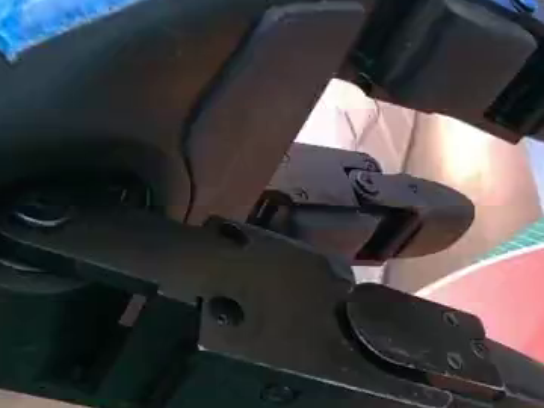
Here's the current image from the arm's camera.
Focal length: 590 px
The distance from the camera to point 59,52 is 56 millimetres.
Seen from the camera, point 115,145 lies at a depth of 66 millimetres.
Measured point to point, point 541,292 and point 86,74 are 230 millimetres apart.
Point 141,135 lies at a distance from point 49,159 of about 10 millimetres.
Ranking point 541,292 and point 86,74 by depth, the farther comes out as point 541,292.
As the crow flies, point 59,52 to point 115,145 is 12 millimetres.
